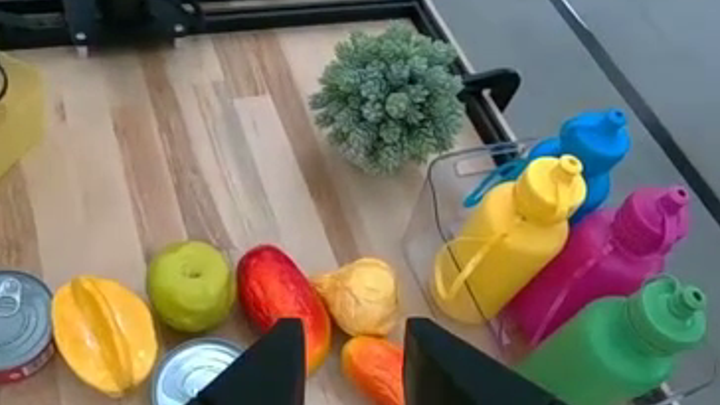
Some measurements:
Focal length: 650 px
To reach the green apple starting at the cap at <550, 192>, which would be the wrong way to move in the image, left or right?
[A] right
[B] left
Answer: A
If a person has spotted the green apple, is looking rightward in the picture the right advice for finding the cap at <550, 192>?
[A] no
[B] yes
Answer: B
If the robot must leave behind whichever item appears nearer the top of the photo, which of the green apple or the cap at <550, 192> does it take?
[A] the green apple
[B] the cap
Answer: A
